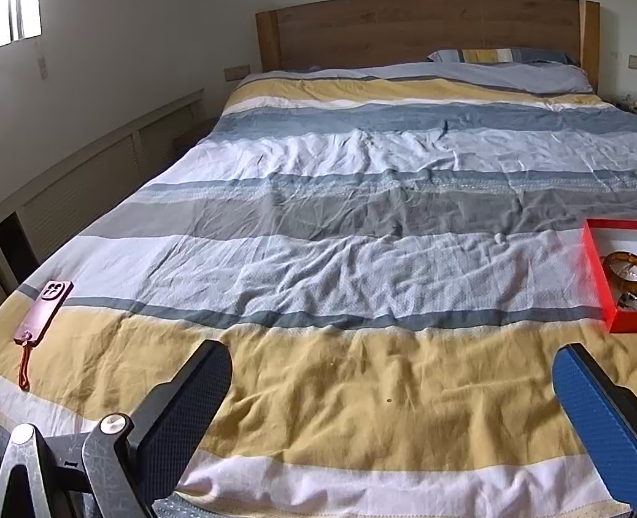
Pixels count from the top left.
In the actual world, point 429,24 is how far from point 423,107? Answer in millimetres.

727mm.

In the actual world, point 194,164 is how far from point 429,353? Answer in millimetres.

899mm.

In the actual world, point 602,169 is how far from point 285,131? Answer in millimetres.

951mm.

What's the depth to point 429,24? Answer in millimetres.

1574mm.

